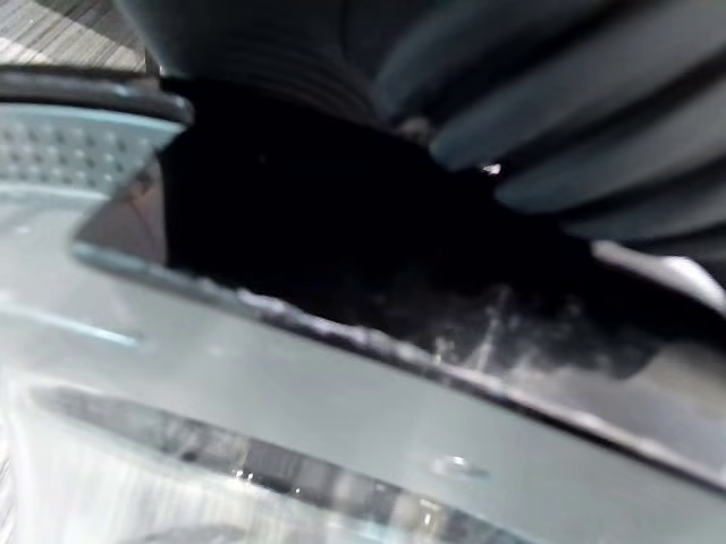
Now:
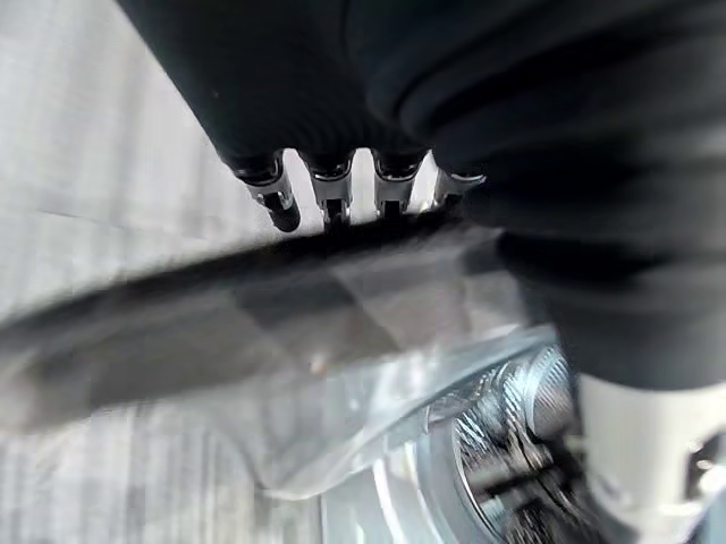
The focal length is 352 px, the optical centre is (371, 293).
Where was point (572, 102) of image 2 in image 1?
on the gripper
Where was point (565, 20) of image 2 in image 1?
on the gripper
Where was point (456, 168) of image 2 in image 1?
on the gripper
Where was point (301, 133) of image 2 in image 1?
on the gripper
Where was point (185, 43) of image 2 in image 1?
on the gripper
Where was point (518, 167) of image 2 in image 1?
on the gripper
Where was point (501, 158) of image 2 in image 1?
on the gripper
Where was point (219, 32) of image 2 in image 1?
on the gripper
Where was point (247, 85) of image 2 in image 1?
on the gripper
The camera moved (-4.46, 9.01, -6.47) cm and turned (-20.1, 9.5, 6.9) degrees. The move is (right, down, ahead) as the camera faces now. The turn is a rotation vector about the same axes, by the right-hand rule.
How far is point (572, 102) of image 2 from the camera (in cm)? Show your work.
In image 1: it moves with the camera, so can't triangulate
Depth ≈ 5.1 cm
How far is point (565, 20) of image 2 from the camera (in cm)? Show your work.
In image 1: it moves with the camera, so can't triangulate
Depth ≈ 4.6 cm
